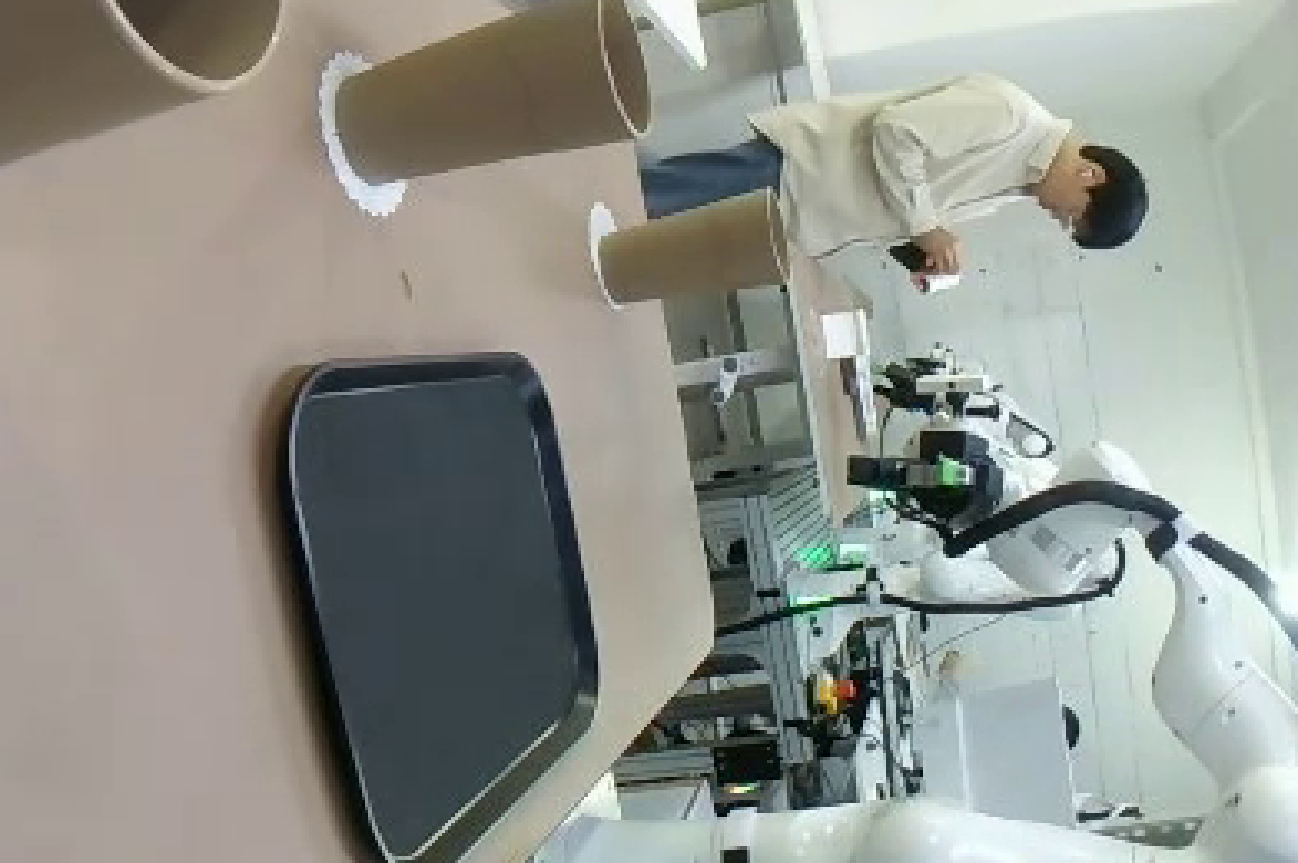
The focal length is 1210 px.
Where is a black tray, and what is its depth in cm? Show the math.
Location: (439, 562)
Opposite edges: (397, 358), (490, 824)
Span in pixels = √((490 − 397)² + (824 − 358)²) = 475 px
Real span ≈ 26.2 cm
Depth = focal length × real span ÷ span in pixels = 1210 × 26.2 ÷ 475 = 66.7 cm
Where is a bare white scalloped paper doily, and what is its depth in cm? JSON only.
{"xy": [380, 197], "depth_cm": 63.0}
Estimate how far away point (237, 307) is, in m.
0.49
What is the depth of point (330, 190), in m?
0.57
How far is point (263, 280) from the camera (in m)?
0.51
